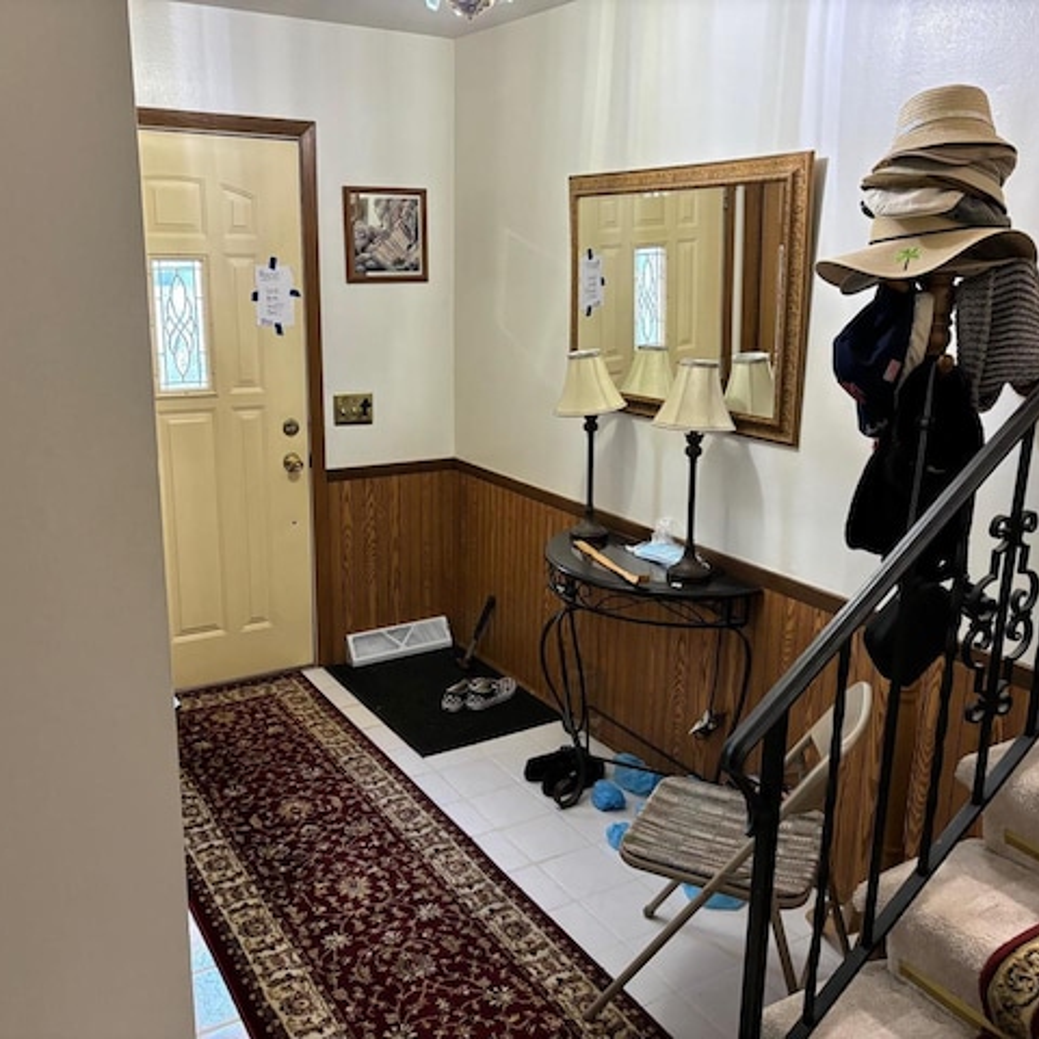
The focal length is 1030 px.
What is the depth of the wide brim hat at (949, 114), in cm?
191.9
